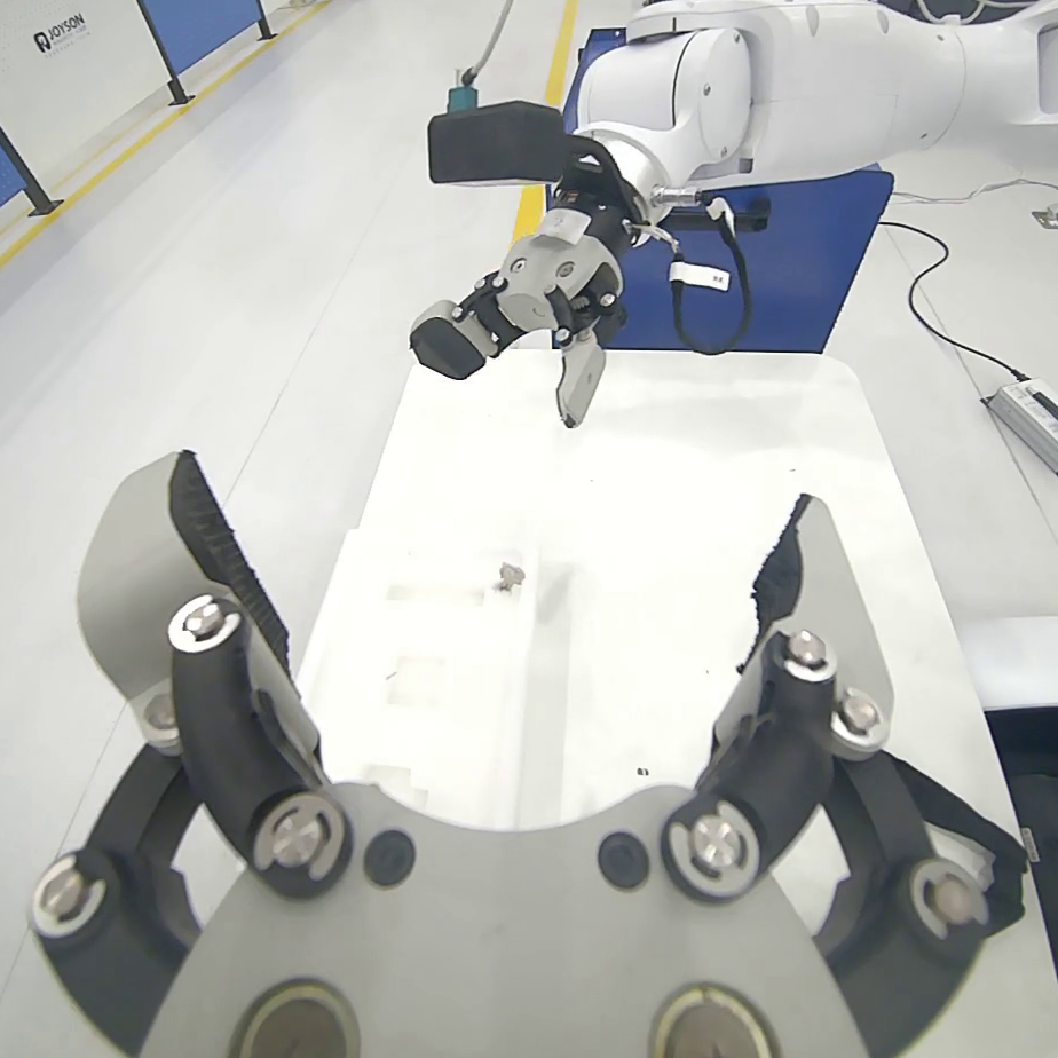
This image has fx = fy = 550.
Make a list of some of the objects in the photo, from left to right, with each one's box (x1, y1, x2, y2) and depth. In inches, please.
- small black screw: [363, 829, 416, 889], 2.2 in
- blue partition panel: [563, 29, 893, 353], 27.4 in
- small black screw: [598, 831, 649, 891], 2.2 in

